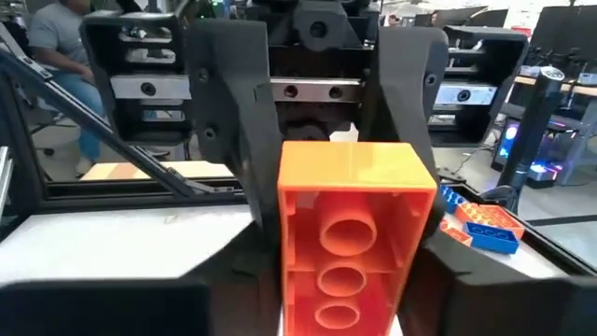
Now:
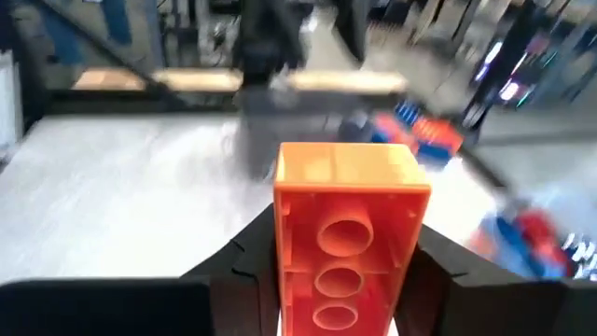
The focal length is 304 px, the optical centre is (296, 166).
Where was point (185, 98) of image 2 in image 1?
[194, 187]
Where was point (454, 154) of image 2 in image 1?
[516, 241]
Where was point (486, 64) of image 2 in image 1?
[507, 142]
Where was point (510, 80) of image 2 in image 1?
[536, 157]
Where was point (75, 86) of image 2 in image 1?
[81, 178]
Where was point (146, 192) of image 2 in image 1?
hidden
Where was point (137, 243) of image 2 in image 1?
out of view
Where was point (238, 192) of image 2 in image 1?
hidden
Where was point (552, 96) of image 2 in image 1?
[586, 171]
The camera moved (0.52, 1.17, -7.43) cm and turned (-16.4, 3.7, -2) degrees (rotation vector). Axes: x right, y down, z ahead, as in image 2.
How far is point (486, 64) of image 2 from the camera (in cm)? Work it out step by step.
In image 1: (507, 142)
Lens distortion: small
Corrected for the turn = (507, 142) rotated by (16.4, -3.7, 2) degrees = (493, 60)
Parallax in x = 493 - 486 = 7 px, too small to triangulate
Depth ≈ 251.4 cm
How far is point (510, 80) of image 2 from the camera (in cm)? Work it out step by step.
In image 1: (536, 157)
Lens distortion: small
Corrected for the turn = (536, 157) rotated by (16.4, -3.7, 2) degrees = (517, 78)
Parallax in x = 517 - 510 = 7 px, too small to triangulate
Depth ≈ 244.0 cm
